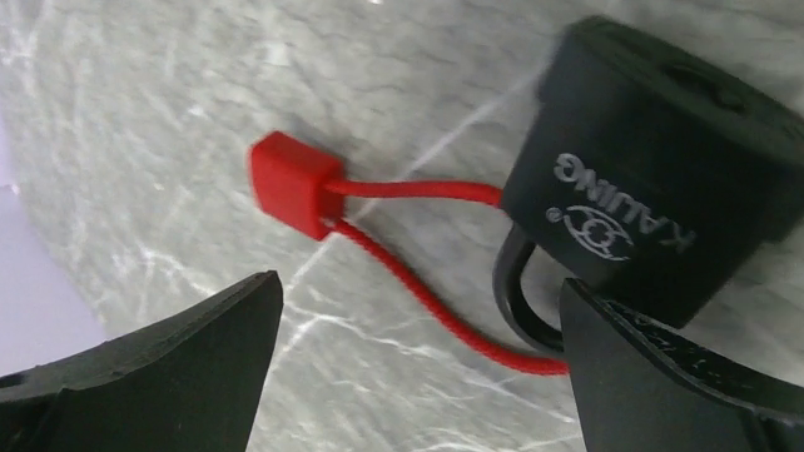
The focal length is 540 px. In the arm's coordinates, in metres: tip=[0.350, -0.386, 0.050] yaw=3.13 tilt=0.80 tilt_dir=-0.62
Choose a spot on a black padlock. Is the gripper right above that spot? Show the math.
Black padlock: pixel (674, 172)
Spot straight below the gripper: (492, 244)
Offset right in the image ≈ 0.057 m
Offset up in the image ≈ 0.048 m
Image right, in the arm's axes = (cos(yaw), sin(yaw)) = (cos(3.13), sin(3.13)) = (-1.000, 0.012)
Image up, in the arm's axes = (-sin(yaw), cos(yaw)) = (-0.012, -1.000)
Move = offset right × image right + offset up × image up = 0.057 × (-1.000, 0.012) + 0.048 × (-0.012, -1.000) = (-0.058, -0.047) m
Target = tip + move = (0.350, -0.386) + (-0.058, -0.047) = (0.292, -0.433) m
Length of the move = √((-0.058)² + (-0.047)²) = 0.075 m
Lined up (within 0.02 m)? 0.075 ≥ 0.02, so no
